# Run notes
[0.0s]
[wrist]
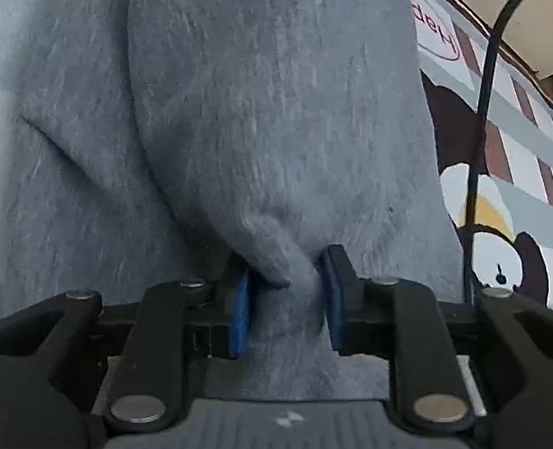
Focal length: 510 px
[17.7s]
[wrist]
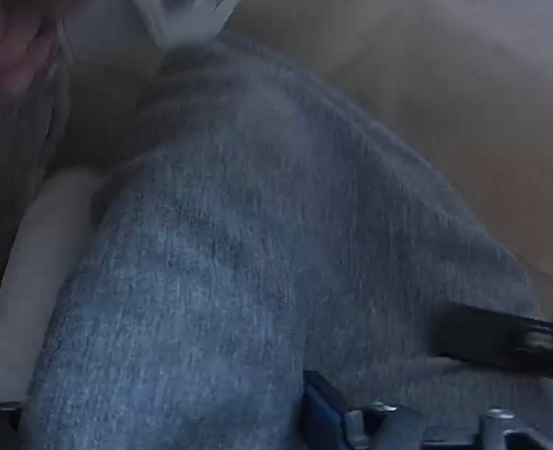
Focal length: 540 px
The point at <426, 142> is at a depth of 42.5 cm.
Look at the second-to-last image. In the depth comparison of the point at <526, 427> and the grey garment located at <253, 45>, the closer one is the point at <526, 427>.
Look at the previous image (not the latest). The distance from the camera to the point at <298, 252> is 14.2 cm.
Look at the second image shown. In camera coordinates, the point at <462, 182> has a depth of 43.8 cm.
